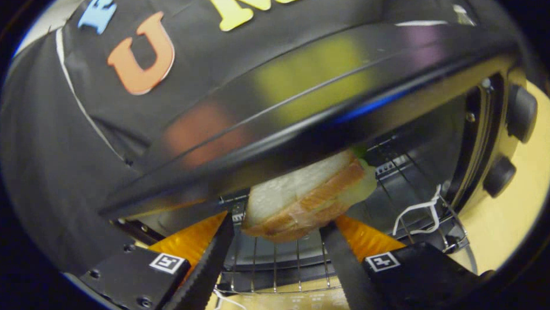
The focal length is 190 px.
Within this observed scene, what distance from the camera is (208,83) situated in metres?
0.532

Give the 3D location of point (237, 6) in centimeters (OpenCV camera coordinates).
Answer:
(-12.5, -52.7, 39.7)

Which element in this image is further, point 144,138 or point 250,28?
point 144,138

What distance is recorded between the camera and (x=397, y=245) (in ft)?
0.252

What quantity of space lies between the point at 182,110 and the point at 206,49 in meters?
0.248

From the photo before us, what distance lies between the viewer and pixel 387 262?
0.058 metres

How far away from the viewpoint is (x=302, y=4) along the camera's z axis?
0.383m

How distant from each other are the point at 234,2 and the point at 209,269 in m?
0.698

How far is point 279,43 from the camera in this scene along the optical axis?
46.7cm

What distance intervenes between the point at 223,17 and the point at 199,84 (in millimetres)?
268

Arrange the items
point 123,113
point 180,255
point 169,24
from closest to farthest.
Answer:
point 180,255 < point 169,24 < point 123,113

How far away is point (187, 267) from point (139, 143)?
752 millimetres

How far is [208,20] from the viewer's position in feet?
1.373

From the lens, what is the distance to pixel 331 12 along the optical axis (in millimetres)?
385

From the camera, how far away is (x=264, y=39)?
18.18 inches

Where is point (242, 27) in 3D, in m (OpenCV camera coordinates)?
(-0.104, -0.441, 0.441)

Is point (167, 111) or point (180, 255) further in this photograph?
point (167, 111)
